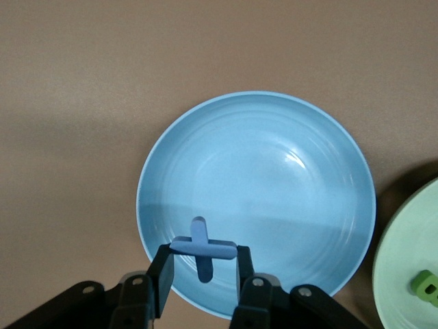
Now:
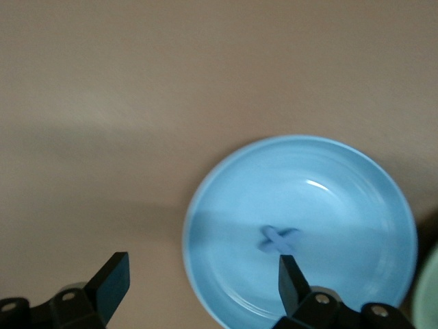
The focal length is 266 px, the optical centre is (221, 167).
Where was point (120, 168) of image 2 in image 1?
[72, 129]
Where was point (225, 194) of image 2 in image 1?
[181, 156]
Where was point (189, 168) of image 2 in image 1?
[144, 129]
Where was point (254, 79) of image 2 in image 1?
[213, 33]
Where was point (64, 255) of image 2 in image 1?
[15, 223]
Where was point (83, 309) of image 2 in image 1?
on the gripper
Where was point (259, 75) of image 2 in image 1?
[219, 29]
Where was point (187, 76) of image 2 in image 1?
[142, 29]
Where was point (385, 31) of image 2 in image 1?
out of view
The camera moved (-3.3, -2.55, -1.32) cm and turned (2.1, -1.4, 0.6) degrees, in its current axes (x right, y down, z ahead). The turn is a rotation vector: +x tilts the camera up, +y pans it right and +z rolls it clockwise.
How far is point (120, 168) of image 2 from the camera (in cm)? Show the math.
Match in image 1: (72, 129)
Lens distortion: small
Without the rotation = (72, 129) rotated by (-2.1, 1.4, -0.6) degrees = (81, 141)
Parallax in x = 81 − 120 = -39 px
Pixels from centre = 81 − 221 = -140 px
Depth = (focal length × move right − pixels from centre × move ahead) / parallax = (266 × (-3.3) − (-140) × (-1.32)) / (-39) = (-877.8 − 184.8) / (-39) = -1062.6 / (-39) = 27.2 cm
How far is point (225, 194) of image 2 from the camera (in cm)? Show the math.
Match in image 1: (181, 156)
Lens distortion: small
Without the rotation = (181, 156) rotated by (-2.1, 1.4, -0.6) degrees = (188, 166)
Parallax in x = 188 − 225 = -37 px
Pixels from centre = 188 − 221 = -33 px
Depth = (focal length × move right − pixels from centre × move ahead) / parallax = (266 × (-3.3) − (-33) × (-1.32)) / (-37) = (-877.8 − 43.56) / (-37) = -921.36 / (-37) = 24.9 cm
